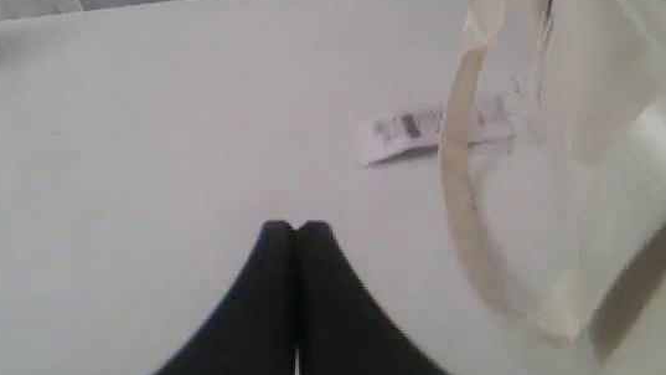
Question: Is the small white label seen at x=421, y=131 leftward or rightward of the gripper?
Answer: Going by the photo, right.

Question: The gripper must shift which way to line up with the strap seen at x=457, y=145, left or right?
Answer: Looks like right.

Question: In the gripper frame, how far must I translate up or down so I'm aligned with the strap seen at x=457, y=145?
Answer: The up/down offset of the strap seen at x=457, y=145 from the tool axis, in the gripper's own frame, is 98 millimetres down.

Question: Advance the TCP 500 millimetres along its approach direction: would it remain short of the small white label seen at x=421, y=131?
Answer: nope

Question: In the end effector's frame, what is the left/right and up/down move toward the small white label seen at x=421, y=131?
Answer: Move the gripper 91 millimetres right and 95 millimetres down.

